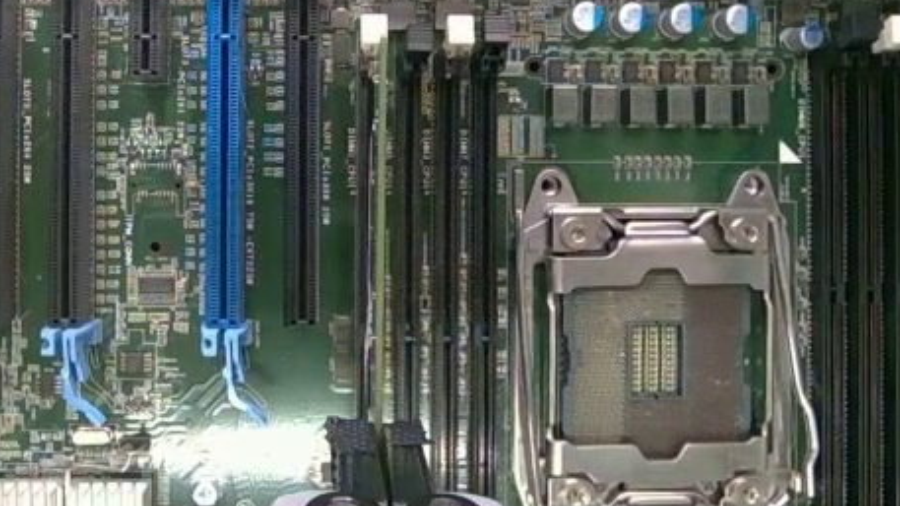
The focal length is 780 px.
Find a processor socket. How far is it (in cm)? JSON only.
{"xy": [658, 388], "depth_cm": 20.8}
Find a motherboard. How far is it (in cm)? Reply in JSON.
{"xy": [373, 126], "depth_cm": 20.8}
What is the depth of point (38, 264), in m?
0.209
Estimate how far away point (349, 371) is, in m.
0.210
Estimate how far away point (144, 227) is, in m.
0.210
